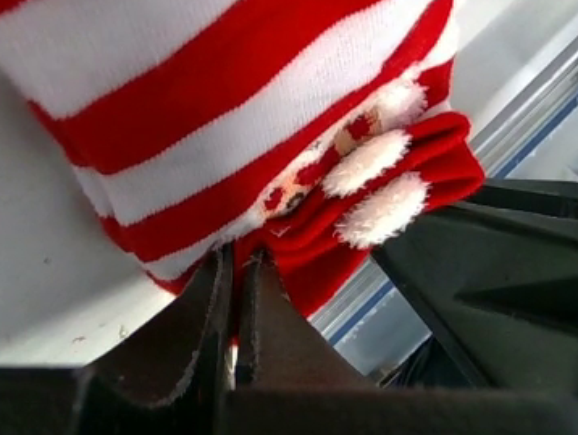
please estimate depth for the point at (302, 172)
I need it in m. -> Roughly 0.131 m.
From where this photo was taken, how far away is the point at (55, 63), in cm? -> The depth is 6.7 cm.
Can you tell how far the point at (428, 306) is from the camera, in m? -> 0.165 m from the camera.
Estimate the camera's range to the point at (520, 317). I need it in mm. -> Roughly 158 mm from the viewpoint.
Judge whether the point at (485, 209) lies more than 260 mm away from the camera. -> No.
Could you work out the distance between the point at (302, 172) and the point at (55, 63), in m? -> Looks like 0.070 m.
